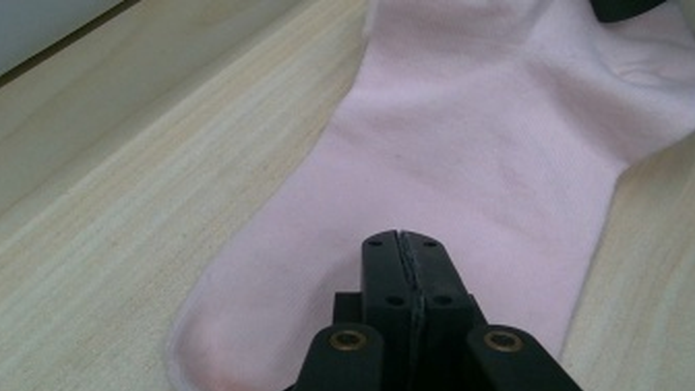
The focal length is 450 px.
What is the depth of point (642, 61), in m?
0.145
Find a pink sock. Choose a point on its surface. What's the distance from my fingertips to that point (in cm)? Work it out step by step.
Where the fingertips would meet: at (400, 274), depth ≈ 11.2 cm
Pink sock: at (514, 98), depth ≈ 13.1 cm
Forward = object depth − fingertip depth = 13.1 − 11.2 = 1.9 cm
Right of the fingertips ≈ 3.5 cm
Down from the fingertips ≈ -5.0 cm
Distance = √(forward² + right² + down²) = √(1.9² + 3.5² + (-5.0)²) = 6.4 cm
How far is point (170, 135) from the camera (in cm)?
13.0
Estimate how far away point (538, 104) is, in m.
0.131
